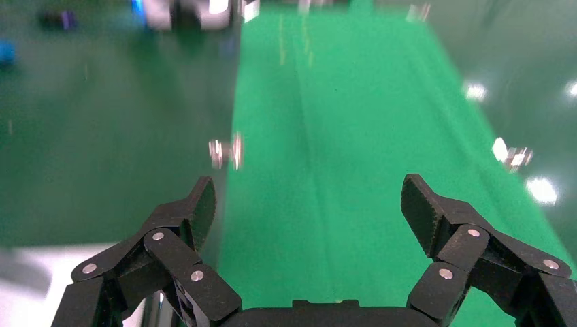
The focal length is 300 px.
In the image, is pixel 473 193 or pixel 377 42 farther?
pixel 377 42

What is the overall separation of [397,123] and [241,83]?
37.2 cm

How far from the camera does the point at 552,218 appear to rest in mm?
506

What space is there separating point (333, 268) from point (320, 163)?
203mm

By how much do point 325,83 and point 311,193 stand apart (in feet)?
1.018

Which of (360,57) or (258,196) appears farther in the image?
(360,57)

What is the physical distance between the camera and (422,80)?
0.726 metres

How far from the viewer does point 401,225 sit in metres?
0.501

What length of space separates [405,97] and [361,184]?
27.5 centimetres

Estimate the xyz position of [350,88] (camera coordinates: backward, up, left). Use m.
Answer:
(-0.707, 0.186, -0.144)

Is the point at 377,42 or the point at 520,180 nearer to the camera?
the point at 520,180

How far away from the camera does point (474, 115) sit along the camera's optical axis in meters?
0.657

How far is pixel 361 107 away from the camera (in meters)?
0.670

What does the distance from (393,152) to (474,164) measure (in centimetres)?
15.6

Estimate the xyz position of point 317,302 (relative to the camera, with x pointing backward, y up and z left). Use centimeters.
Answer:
(-43.3, -19.8, -3.9)

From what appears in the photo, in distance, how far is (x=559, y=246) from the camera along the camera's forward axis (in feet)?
1.562

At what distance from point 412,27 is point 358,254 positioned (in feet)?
2.364

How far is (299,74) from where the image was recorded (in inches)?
28.97

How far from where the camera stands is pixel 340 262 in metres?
0.467

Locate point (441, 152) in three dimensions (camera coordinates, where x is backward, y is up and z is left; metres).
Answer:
(-0.595, 0.028, -0.305)

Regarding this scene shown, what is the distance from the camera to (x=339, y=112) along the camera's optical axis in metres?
0.659
